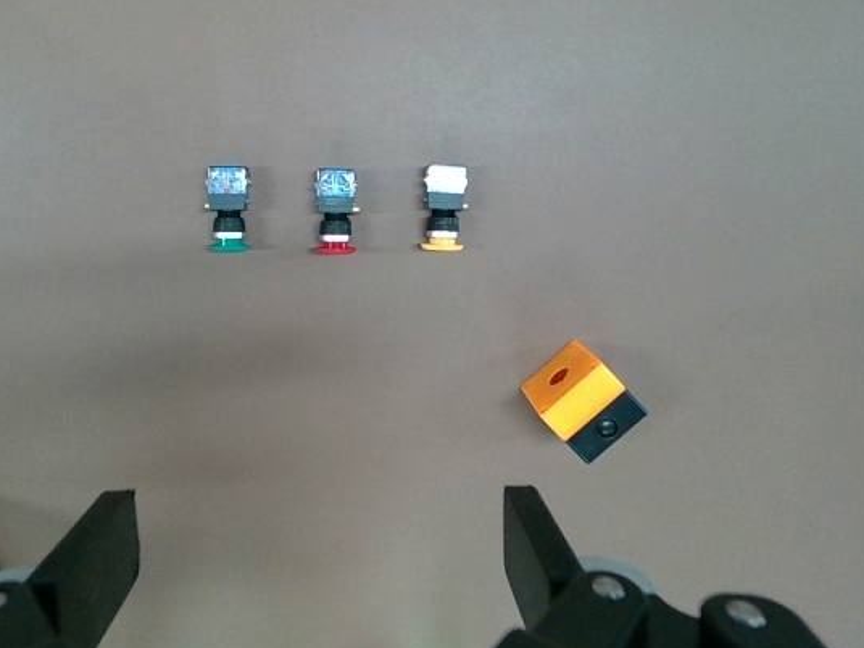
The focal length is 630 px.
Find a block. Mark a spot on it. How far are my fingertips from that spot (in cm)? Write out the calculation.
Where the fingertips would meet: pixel (320, 498), depth ≈ 16.4 cm
Block: pixel (577, 397), depth ≈ 54.3 cm
Forward = object depth − fingertip depth = 54.3 − 16.4 = 37.9 cm
Right of the fingertips ≈ 19.9 cm
Down from the fingertips ≈ 5.0 cm
Straight-line distance = √(forward² + right² + down²) = √(37.9² + 19.9² + 5.0²) = 43.1 cm
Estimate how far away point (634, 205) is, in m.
0.585
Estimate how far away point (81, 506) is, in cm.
64.2
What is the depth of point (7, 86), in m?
0.570
